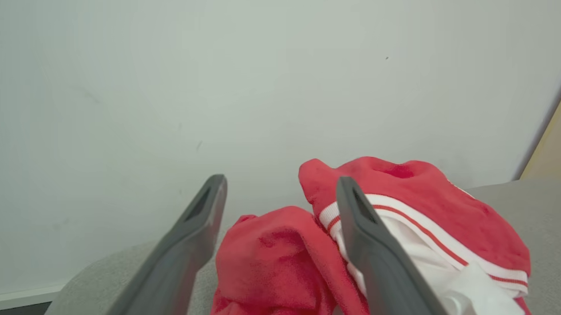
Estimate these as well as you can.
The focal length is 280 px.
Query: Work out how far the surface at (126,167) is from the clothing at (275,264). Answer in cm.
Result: 41.1 cm
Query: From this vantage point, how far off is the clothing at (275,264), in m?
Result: 0.146 m
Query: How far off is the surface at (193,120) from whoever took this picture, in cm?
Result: 47.7 cm
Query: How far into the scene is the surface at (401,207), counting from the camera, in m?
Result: 0.161 m
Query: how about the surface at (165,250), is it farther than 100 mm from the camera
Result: No
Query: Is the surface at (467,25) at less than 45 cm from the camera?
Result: No
